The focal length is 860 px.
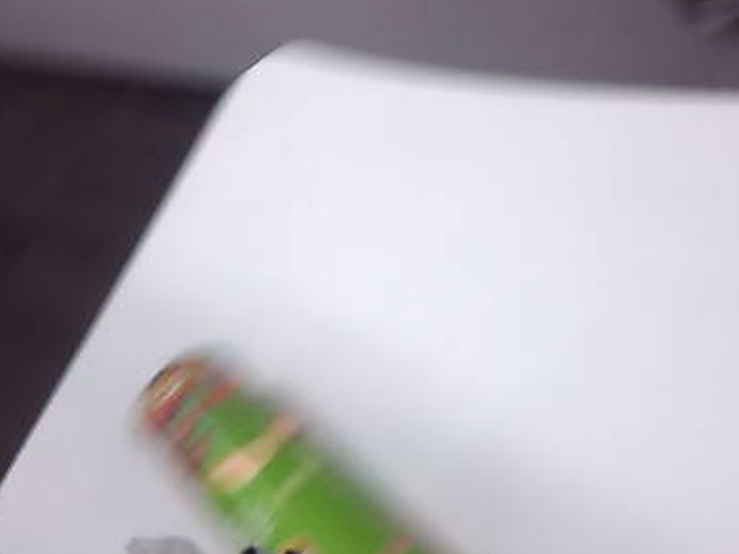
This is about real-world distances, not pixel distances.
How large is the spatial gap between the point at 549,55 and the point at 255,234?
1.786 ft

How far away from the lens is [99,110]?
83.57 inches

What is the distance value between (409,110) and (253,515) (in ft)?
0.991

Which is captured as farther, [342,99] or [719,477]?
[342,99]

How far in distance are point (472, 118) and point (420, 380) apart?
181 millimetres

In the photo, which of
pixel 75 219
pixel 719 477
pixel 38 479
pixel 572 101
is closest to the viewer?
pixel 719 477

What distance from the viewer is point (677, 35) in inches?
35.34

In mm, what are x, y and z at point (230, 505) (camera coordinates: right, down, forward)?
(-68, 112, 430)

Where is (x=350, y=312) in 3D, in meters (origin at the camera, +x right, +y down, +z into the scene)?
(-0.012, 0.022, 0.539)

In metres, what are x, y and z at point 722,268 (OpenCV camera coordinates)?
(0.166, -0.004, 0.411)

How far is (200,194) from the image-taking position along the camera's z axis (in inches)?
27.51

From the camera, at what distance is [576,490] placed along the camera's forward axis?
1.321ft

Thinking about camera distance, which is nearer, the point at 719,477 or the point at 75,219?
the point at 719,477

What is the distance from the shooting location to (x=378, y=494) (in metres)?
0.464

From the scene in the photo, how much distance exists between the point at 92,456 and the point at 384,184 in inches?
11.11

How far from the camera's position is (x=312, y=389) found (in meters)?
0.526

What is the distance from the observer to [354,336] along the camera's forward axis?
0.527 metres

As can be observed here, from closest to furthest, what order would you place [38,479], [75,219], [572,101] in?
[572,101], [38,479], [75,219]

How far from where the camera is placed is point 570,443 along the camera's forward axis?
41.5 cm

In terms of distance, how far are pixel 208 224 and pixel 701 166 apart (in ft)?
1.231

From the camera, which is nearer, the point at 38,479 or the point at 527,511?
the point at 527,511

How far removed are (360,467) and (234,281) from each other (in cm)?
19.6

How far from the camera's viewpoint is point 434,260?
519mm
